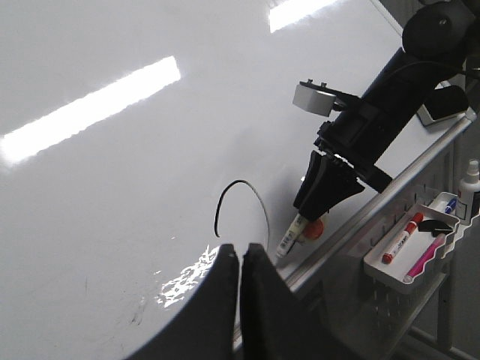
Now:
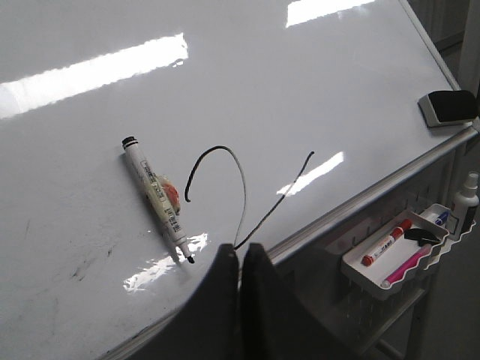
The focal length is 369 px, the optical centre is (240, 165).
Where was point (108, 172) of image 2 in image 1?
[145, 223]
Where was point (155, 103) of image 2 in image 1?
[175, 152]
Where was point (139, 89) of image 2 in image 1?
[159, 142]
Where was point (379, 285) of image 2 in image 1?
[402, 280]
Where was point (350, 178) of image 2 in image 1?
hidden
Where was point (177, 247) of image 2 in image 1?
hidden
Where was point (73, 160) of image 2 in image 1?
[115, 217]
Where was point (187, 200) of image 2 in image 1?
[217, 235]
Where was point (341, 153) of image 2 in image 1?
hidden
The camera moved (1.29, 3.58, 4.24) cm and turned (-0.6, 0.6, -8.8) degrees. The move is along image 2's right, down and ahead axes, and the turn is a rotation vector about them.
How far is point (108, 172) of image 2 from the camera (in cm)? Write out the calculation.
Same point in image 1: (145, 223)
Lens distortion: small
Corrected for the turn = (145, 223) rotated by (0.6, -0.6, 8.8) degrees = (134, 204)
Disparity in y = 204 - 172 = 32 px
Pixels from centre = 204 - 165 = 39 px
Depth = (focal length * move down - pixels from centre * move ahead) / disparity = (369 * 3.58 - 39 * 4.24) / 32 = (1321.02 - 165.36) / 32 = 1155.66 / 32 = 36.1 cm
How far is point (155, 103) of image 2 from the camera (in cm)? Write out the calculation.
Same point in image 1: (175, 152)
Lens distortion: small
Corrected for the turn = (175, 152) rotated by (0.6, -0.6, 8.8) degrees = (174, 138)
Disparity in y = 138 - 103 = 35 px
Pixels from centre = 138 - 165 = -27 px
Depth = (focal length * move down - pixels from centre * move ahead) / disparity = (369 * 3.58 - (-27) * 4.24) / 35 = (1321.02 - (-114.48)) / 35 = 1435.5 / 35 = 41.0 cm
